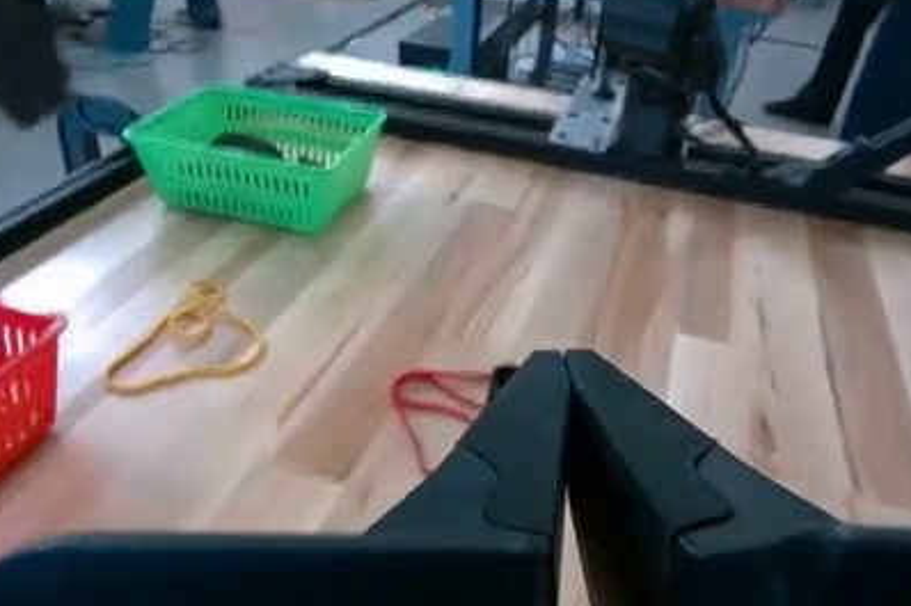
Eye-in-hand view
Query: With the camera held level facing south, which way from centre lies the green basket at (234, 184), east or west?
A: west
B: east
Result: B
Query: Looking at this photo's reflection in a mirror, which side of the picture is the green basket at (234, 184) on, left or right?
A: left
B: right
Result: B
